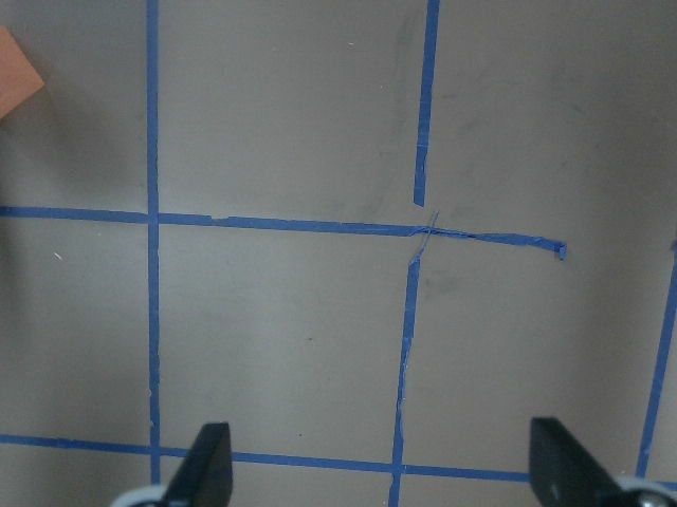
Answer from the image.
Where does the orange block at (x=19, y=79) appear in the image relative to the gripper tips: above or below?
In the image, the orange block at (x=19, y=79) is above the gripper tips.

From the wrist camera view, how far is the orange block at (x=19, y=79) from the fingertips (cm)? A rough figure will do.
I'd put it at 43cm.

